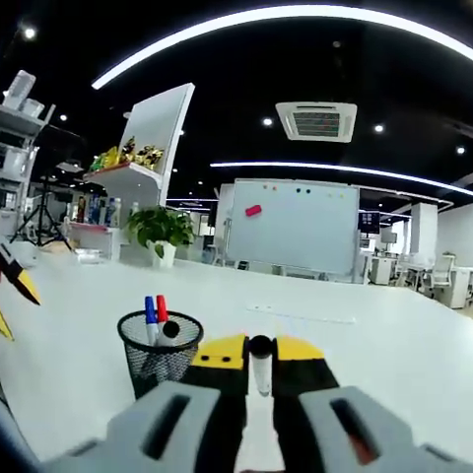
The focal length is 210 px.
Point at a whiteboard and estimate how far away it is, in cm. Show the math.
Pixel: (296, 226)
Opposite edges: (283, 268), (294, 180)
Size in the image = sqrt((294 - 283)^2 + (268 - 180)^2) = 89 px
True size: about 60.7 cm
Depth = focal length * true size / size in the image = 210 * 60.7 / 89 = 143.2 cm
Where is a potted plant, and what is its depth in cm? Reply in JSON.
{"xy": [159, 233], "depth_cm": 87.5}
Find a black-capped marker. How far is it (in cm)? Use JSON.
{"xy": [170, 331], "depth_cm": 13.7}
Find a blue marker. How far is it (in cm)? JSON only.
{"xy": [151, 317], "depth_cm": 18.7}
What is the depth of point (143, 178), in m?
1.10
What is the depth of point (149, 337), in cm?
17.4
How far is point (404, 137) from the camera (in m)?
2.47
